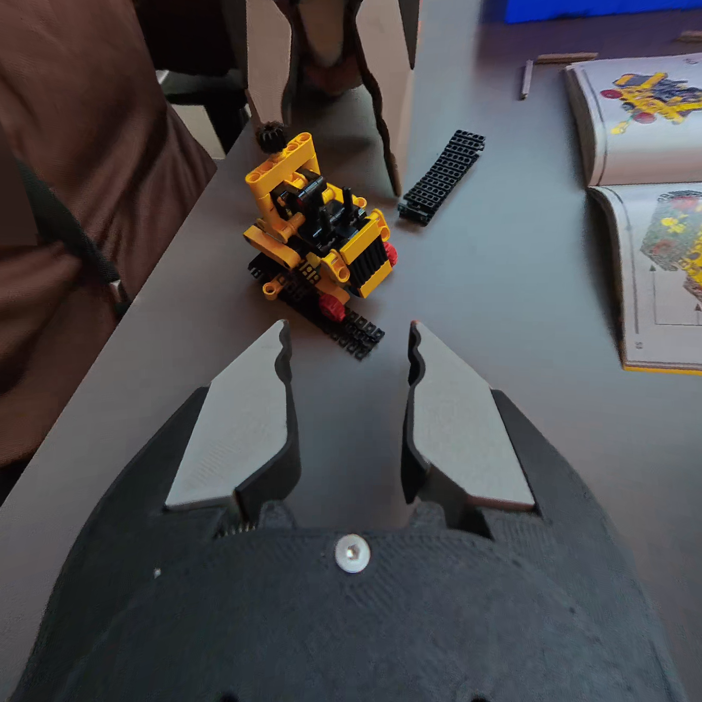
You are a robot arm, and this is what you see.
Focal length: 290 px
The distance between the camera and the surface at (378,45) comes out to 16.6cm.
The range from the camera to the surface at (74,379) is 23.5cm.
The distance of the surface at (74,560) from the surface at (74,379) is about 25.0cm.
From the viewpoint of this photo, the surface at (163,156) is 27.6cm away.
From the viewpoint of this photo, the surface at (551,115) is 21.2cm away.
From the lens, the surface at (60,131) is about 20.3cm away.
